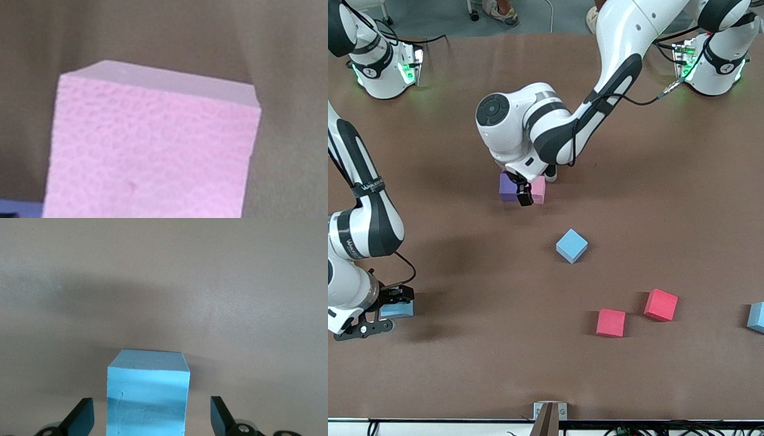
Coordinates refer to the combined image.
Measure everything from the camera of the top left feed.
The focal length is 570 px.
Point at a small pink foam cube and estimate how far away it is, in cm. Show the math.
Pixel: (145, 179)
Edges: (49, 166), (244, 198)
Apparent size = √((244 - 49)² + (198 - 166)²) = 198 px
Actual size ≈ 5.3 cm
Distance from the camera = focal length · actual size / apparent size = 570 · 5.3 / 198 = 15.3 cm
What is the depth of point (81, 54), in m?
0.222
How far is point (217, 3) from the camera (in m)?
0.222
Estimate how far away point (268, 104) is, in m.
0.222
